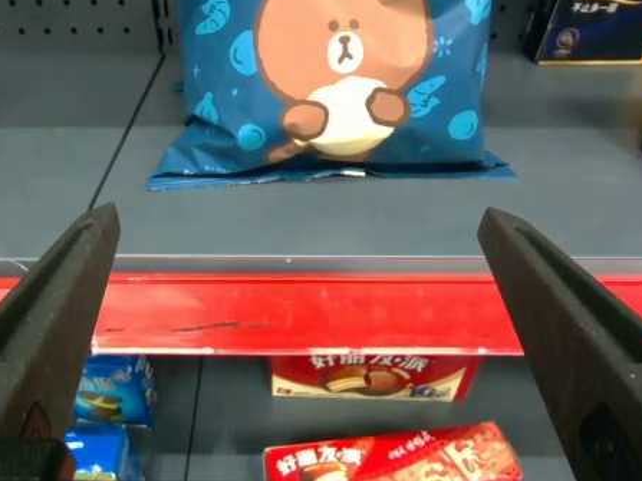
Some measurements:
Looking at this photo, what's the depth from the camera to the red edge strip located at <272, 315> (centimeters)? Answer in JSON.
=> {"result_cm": 23.8}
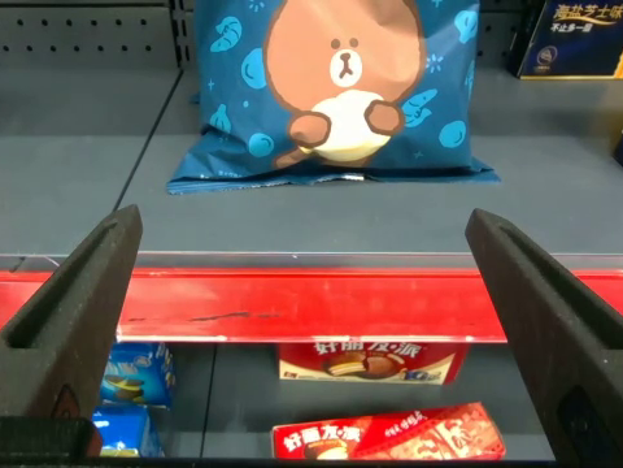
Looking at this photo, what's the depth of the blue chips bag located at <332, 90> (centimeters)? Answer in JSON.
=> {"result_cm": 26.4}
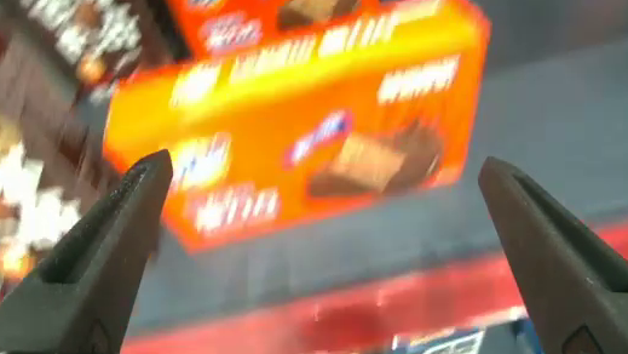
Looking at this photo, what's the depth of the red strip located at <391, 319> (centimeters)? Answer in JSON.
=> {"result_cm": 22.1}
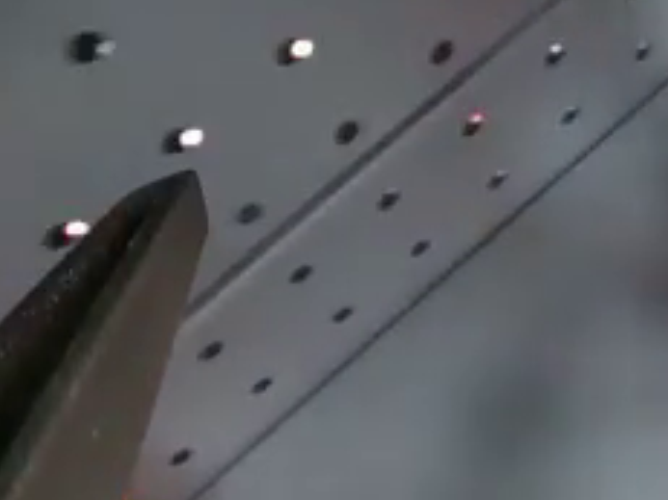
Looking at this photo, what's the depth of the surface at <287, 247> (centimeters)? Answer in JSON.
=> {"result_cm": 20.4}
